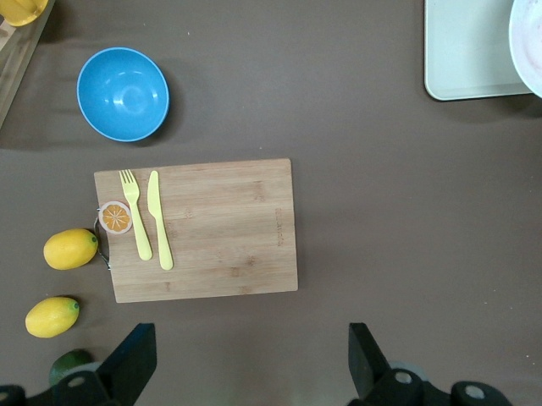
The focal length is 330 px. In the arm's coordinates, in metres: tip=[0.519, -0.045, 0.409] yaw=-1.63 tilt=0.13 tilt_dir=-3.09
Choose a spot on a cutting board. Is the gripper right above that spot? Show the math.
Cutting board: pixel (229, 211)
Spot straight below the gripper: (263, 191)
Offset right in the picture: about -0.060 m
Offset up in the picture: about -0.032 m
Picture right, in the arm's axes = (cos(yaw), sin(yaw)) = (cos(-1.63), sin(-1.63)) = (-0.059, -0.998)
Picture up, in the arm's axes = (-sin(yaw), cos(yaw)) = (0.998, -0.059)
Move = offset right * picture right + offset up * picture up = -0.060 * (-0.059, -0.998) + (-0.032) * (0.998, -0.059) = (-0.028, 0.062) m
Target = tip + move = (0.519, -0.045) + (-0.028, 0.062) = (0.491, 0.017) m
Distance to move = sqrt((-0.028)^2 + 0.062^2) = 0.068 m
Lined up (within 0.02 m)? 0.068 >= 0.02, so no
